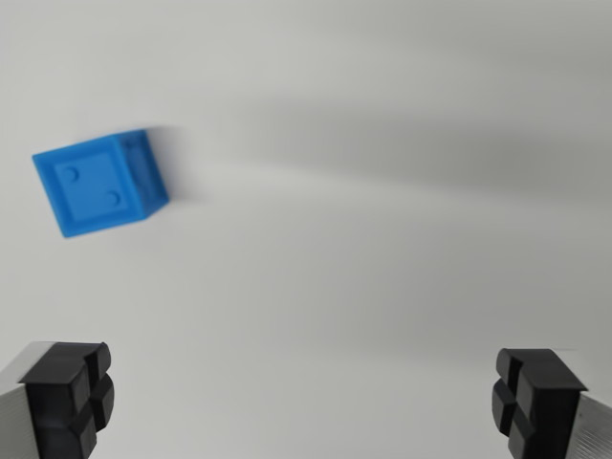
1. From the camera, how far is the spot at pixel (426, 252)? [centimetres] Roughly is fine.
around 36 cm
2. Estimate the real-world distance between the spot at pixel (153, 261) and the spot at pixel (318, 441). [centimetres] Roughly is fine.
around 20 cm
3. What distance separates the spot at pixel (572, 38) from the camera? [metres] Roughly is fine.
around 0.32 m
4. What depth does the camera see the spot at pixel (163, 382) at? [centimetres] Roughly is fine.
around 38 cm
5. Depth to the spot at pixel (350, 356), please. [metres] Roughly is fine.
around 0.38 m
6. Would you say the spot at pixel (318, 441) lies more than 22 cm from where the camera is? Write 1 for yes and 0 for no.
1
